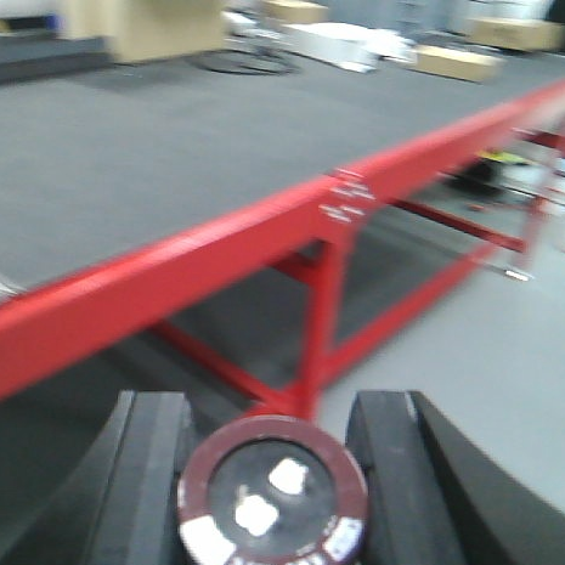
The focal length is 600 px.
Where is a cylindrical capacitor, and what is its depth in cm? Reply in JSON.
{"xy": [272, 498], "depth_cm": 9.3}
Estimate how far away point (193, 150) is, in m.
0.976
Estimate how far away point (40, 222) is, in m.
0.762
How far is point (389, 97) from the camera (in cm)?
144.4
